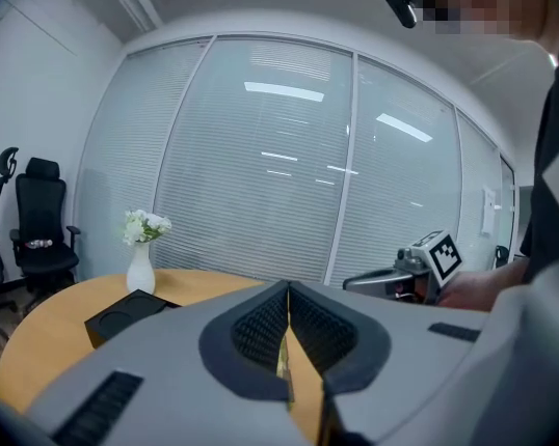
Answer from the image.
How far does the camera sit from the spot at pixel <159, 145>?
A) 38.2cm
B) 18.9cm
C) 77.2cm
C
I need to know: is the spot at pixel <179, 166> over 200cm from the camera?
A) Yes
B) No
B
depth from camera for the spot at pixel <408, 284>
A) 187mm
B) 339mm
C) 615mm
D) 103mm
A
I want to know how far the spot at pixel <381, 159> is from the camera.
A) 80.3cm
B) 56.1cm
A
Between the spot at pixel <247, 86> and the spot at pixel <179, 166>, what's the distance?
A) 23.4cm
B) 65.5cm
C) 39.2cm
B
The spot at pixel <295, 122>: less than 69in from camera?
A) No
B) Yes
B
